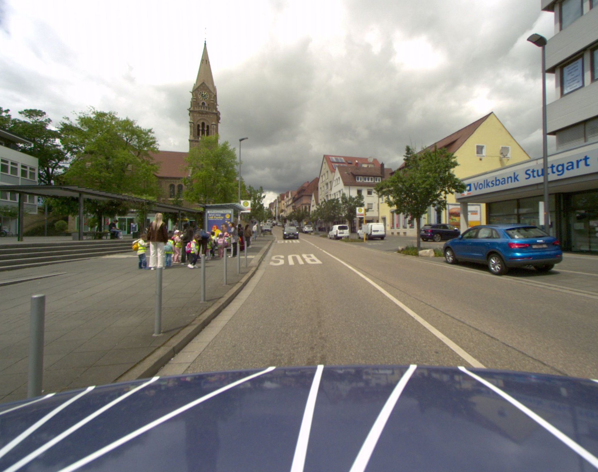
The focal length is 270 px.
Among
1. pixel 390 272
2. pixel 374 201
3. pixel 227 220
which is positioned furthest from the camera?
pixel 374 201

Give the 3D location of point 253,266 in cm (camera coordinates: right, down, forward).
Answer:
(-174, 120, 1128)

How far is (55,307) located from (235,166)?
4842 cm

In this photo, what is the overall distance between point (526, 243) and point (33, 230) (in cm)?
5500

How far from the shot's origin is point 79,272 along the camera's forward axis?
9388mm

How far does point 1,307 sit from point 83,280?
8.12 feet

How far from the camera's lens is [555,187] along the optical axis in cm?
1117

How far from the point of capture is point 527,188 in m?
12.4

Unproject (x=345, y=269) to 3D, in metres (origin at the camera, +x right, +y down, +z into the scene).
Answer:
(1.89, 1.31, 10.56)

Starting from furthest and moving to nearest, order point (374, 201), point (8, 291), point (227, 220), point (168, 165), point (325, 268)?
point (168, 165)
point (374, 201)
point (227, 220)
point (325, 268)
point (8, 291)

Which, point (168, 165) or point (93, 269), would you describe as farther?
point (168, 165)

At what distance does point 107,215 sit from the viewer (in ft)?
68.6

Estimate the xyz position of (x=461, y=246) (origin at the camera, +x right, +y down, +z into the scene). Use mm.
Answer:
(6249, 419, 9974)

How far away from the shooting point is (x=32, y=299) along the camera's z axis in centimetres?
642

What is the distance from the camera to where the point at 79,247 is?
41.9 ft

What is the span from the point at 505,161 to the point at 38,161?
60457 mm

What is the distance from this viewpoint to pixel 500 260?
805 centimetres

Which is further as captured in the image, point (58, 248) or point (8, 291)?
point (58, 248)

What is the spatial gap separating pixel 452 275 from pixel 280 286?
6104mm

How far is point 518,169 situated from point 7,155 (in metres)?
53.6

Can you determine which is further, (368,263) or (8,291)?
(368,263)

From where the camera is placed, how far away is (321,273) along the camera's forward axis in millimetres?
9893

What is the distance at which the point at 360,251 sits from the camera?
711 inches
